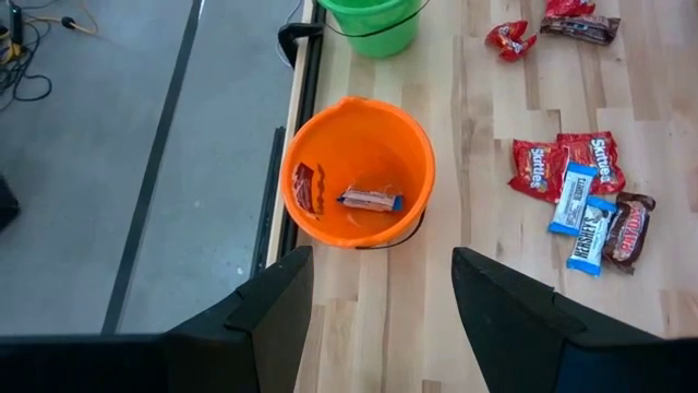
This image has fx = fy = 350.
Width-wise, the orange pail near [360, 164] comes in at 17 cm.
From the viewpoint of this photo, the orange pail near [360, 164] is 49 cm away.
